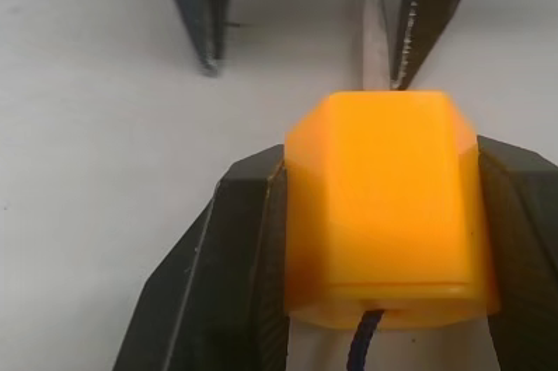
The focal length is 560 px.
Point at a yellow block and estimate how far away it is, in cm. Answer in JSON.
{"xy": [387, 234], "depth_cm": 7.3}
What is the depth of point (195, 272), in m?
0.063
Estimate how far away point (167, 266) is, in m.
0.067
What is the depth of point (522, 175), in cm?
7.6
